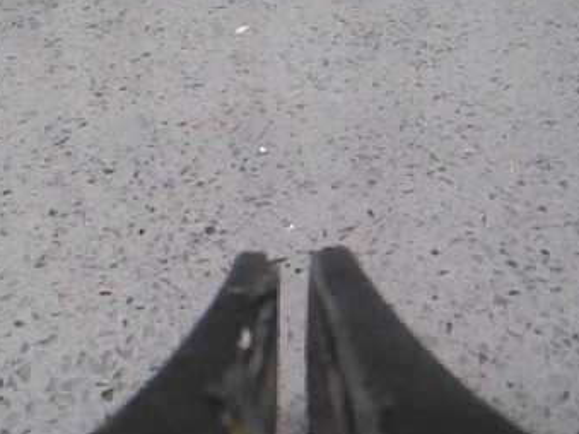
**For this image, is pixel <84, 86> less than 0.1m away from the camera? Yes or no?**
no

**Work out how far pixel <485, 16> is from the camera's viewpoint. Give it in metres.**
0.280m

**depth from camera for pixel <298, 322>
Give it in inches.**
7.0in

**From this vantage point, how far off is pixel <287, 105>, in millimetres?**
237mm

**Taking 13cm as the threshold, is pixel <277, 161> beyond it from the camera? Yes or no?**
yes

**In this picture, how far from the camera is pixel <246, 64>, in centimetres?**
25.3cm

